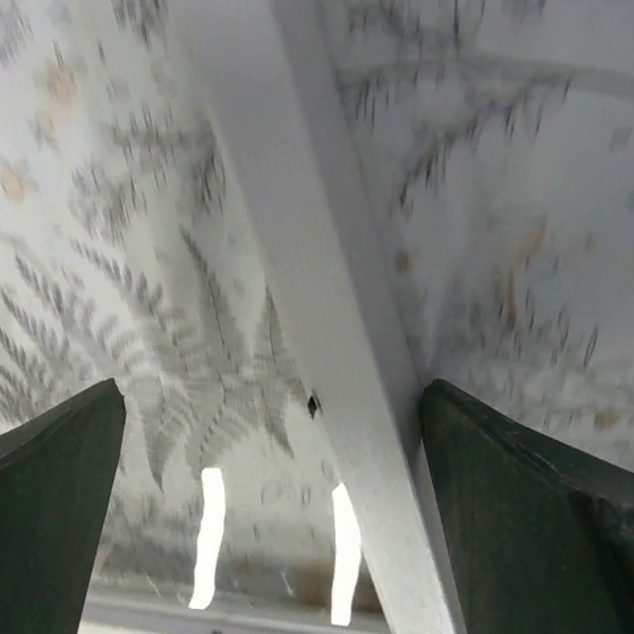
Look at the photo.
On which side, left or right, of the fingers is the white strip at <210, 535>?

Left.

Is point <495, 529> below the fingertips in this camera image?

Yes.

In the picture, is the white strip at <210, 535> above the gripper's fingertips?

No.

